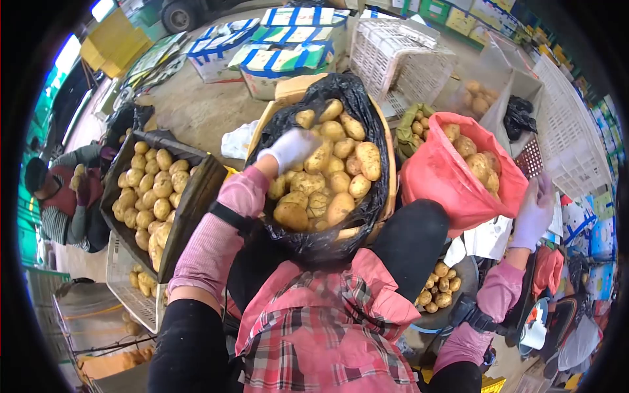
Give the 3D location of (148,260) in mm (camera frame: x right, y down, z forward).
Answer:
(-545, 150, 434)

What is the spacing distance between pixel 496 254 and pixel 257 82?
133.0 cm

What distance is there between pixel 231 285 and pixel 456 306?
20.42 inches

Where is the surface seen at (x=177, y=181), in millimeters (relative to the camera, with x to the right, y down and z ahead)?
(-493, -104, 541)

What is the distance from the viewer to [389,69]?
0.541m

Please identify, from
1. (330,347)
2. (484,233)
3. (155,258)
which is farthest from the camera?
(484,233)

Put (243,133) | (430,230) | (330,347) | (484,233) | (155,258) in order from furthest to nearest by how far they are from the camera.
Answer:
(243,133)
(484,233)
(155,258)
(430,230)
(330,347)

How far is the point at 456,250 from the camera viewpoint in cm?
66.5

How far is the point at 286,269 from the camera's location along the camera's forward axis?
19.69 inches

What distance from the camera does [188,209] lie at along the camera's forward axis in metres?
0.453

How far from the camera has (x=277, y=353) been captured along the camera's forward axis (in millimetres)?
207

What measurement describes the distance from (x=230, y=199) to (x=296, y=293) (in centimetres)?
24.7

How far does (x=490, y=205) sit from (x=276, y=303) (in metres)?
0.507

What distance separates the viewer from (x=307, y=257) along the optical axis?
0.518 metres

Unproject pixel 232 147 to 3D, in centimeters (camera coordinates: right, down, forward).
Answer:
(-45.5, -32.4, 89.9)

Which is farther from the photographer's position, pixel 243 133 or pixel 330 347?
pixel 243 133

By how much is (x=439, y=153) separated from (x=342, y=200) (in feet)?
0.969

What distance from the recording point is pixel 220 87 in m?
1.042

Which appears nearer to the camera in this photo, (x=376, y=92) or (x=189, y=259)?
(x=189, y=259)

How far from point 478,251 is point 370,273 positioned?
0.609 m

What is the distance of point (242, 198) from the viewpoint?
301 mm

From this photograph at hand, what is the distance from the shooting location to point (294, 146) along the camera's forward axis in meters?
0.342
